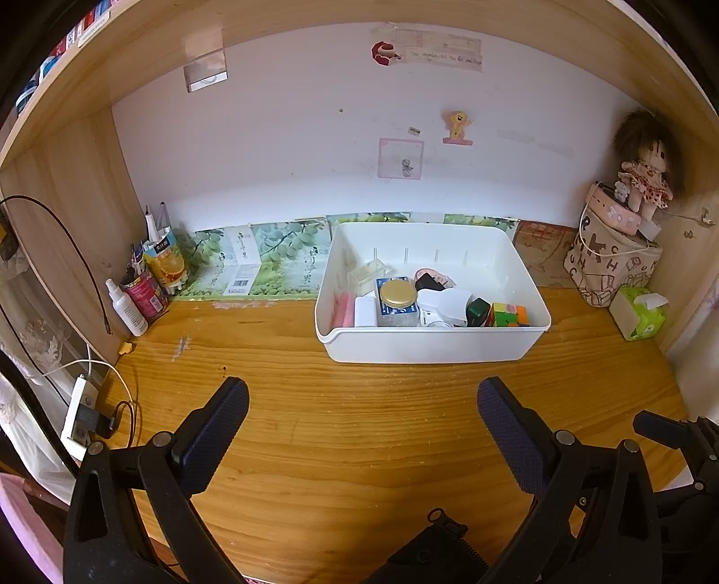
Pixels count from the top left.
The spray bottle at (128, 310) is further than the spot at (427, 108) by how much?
About 5.2 centimetres

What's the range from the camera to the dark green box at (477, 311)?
About 38.4 centimetres

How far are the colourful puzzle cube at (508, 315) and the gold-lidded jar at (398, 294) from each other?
About 16.6 centimetres

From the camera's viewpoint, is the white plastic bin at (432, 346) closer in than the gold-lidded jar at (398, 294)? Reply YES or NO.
YES

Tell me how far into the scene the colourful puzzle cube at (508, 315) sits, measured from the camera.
About 35.3 centimetres

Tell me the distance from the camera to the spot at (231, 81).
About 29.9 centimetres

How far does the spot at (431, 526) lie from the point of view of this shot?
About 21.7 centimetres

